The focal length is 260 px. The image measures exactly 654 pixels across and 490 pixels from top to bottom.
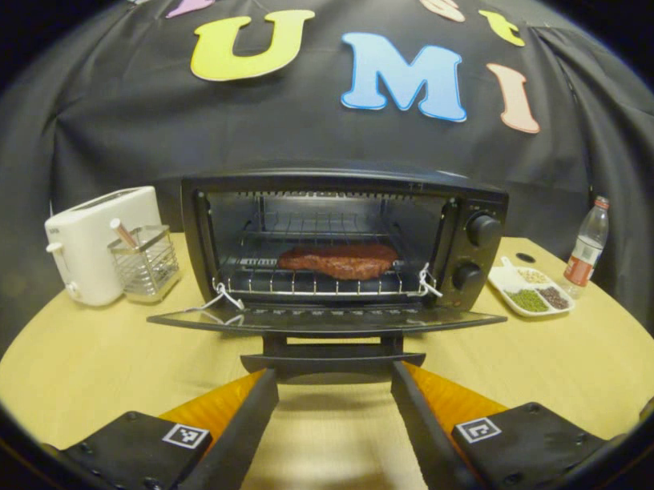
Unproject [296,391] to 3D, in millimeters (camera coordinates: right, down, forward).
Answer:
(-31, 168, 220)

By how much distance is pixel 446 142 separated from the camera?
60.2cm

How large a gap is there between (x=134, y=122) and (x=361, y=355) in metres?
0.792

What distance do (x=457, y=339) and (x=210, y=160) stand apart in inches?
26.53

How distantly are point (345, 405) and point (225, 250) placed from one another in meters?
0.262

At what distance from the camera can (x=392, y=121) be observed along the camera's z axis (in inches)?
22.89

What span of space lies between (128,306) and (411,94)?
83.9 cm

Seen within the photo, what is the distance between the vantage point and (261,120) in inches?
21.78

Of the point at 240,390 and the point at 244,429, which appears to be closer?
the point at 244,429

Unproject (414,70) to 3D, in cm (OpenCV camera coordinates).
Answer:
(24.5, -56.2, 52.6)

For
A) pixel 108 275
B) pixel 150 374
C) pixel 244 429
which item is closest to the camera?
pixel 244 429

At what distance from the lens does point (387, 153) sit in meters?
0.613

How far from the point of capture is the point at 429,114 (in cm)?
57.4

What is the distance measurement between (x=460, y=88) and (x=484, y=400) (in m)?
0.834

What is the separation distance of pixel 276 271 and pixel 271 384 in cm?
26.4

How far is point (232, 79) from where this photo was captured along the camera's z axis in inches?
19.12

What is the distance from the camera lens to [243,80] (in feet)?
1.619

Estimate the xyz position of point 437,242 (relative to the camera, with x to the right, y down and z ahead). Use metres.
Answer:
(0.124, -0.004, 0.270)

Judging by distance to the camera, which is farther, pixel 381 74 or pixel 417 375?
pixel 381 74

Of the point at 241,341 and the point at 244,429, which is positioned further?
the point at 241,341

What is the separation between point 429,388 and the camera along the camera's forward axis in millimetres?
102

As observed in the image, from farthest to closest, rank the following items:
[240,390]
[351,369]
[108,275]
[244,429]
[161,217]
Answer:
[161,217] > [108,275] > [351,369] > [240,390] > [244,429]

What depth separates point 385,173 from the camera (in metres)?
0.237
